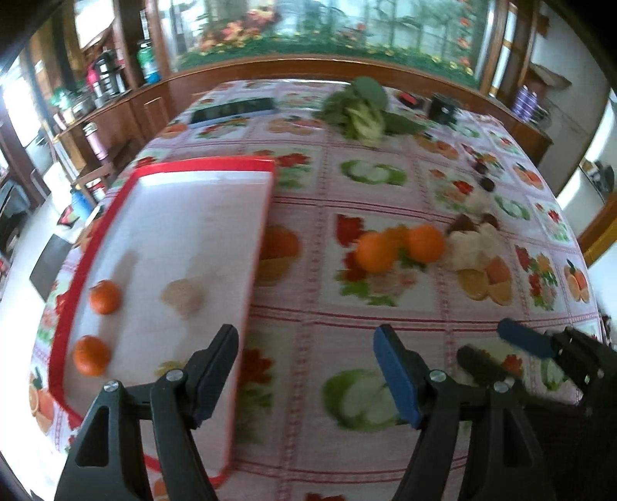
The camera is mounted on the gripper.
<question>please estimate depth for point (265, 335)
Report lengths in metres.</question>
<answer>0.171 metres</answer>
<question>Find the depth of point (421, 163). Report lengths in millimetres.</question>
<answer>284 millimetres</answer>
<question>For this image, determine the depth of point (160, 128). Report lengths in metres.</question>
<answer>1.040 metres</answer>
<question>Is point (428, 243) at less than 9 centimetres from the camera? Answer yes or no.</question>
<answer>No</answer>
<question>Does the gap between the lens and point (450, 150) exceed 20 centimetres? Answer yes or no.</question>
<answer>Yes</answer>
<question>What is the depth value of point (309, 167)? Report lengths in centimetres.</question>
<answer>27.0 centimetres</answer>
